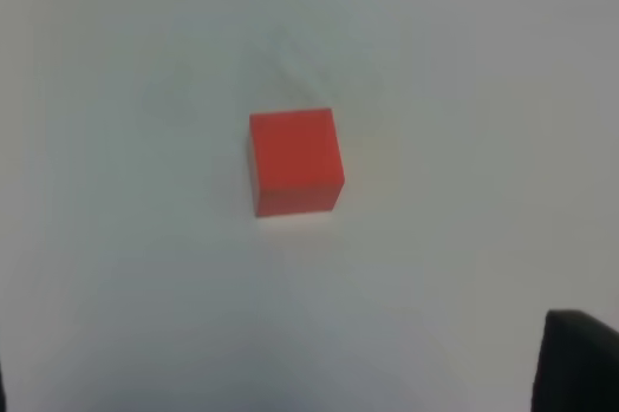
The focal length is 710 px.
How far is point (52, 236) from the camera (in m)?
0.349
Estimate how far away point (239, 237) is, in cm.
35.4
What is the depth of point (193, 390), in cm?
32.1
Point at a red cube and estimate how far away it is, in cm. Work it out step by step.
Pixel: (294, 162)
Opposite edges: (292, 111), (301, 212)
Size in pixels = √((301 - 292)² + (212 - 111)²) = 101 px
Real size ≈ 5.1 cm
Distance from the camera = focal length × real size / size in pixels = 710 × 5.1 / 101 = 35.9 cm
